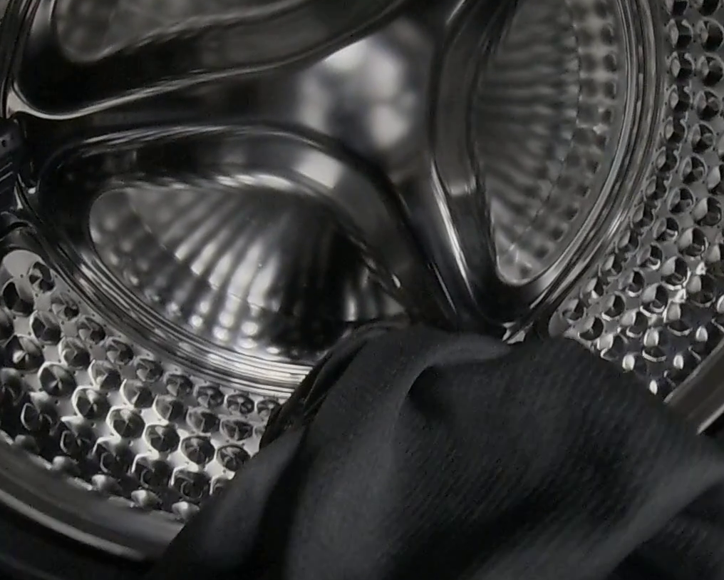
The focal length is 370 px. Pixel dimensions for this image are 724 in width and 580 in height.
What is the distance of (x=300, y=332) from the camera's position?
0.345m

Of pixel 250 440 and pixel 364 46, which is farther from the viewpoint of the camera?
pixel 250 440

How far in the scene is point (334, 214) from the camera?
0.275 m

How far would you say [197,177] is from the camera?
25.6cm

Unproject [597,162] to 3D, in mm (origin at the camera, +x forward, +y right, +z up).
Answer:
(305, 215, 130)

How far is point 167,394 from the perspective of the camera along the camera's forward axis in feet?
0.881

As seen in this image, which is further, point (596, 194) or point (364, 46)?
point (596, 194)

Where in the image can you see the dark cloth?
[446, 562]

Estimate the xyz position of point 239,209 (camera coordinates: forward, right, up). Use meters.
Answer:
(0.274, -0.090, 0.060)

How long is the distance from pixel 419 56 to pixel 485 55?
50 millimetres

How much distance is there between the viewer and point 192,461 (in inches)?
9.19

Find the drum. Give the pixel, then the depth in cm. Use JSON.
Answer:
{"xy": [303, 105], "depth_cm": 22.4}

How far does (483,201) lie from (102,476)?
12.75 inches

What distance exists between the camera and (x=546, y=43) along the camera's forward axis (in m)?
0.251

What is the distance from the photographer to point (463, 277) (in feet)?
1.022

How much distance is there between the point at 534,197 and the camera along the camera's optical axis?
12.14 inches

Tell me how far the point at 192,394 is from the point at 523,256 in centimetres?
31.6

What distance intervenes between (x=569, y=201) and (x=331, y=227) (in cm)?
22.2

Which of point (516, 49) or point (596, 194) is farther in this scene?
point (596, 194)
